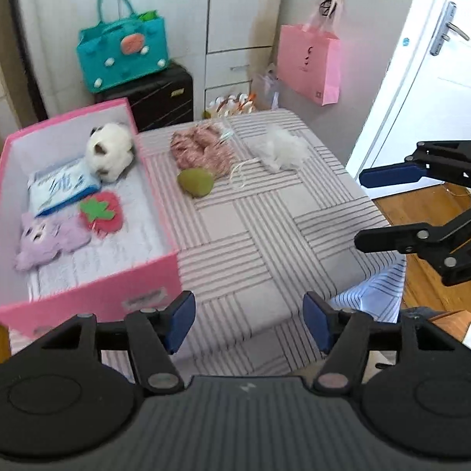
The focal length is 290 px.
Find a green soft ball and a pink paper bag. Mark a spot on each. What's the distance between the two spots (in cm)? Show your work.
Green soft ball: at (196, 181), depth ≈ 40.1 cm
Pink paper bag: at (309, 64), depth ≈ 93.4 cm
Gap in the image plane ≈ 62.3 cm
Depth gap = 93.4 - 40.1 = 53.3 cm
Total distance = √(gap in the image plane² + depth gap²) = √(62.3² + 53.3²) = 82.0 cm
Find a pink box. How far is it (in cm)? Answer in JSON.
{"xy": [163, 274], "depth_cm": 26.2}
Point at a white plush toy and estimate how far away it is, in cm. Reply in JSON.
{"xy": [111, 150], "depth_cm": 35.8}
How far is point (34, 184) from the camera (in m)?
0.38
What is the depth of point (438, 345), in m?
0.07
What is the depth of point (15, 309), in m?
0.19
